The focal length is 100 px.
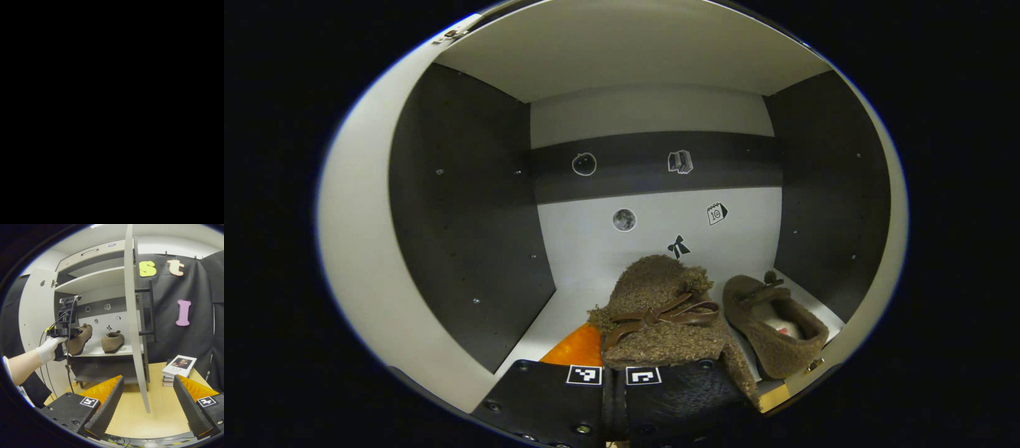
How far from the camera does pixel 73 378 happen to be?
0.574 m

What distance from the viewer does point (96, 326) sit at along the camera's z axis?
30.40 inches

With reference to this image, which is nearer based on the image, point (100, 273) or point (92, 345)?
point (100, 273)

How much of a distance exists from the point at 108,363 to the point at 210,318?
3.568ft

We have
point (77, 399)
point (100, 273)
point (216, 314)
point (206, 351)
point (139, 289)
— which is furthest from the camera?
point (206, 351)

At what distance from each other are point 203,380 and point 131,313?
683 mm

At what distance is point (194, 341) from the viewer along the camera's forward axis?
28.94 inches

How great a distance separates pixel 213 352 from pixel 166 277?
107.6 centimetres

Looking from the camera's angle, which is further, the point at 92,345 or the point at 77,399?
the point at 92,345

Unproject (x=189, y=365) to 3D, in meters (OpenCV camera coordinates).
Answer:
(0.488, 0.226, 0.482)

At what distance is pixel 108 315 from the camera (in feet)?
2.382

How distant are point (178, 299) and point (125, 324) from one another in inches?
23.76

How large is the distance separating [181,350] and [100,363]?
2.626 feet

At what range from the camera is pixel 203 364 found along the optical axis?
0.723 m

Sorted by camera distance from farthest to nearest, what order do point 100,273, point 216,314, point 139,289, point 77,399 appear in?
point 216,314, point 100,273, point 139,289, point 77,399

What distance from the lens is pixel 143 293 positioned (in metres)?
0.837

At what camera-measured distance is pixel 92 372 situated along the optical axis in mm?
662

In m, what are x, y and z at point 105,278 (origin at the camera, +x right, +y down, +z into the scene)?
(-0.072, -0.375, 0.498)

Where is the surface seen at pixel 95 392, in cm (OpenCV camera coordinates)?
(-2.5, 7.2, 9.8)

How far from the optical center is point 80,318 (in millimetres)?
779

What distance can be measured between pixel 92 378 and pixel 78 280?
0.653 meters

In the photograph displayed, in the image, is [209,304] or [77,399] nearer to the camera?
[77,399]

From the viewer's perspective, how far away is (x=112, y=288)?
26.24 inches
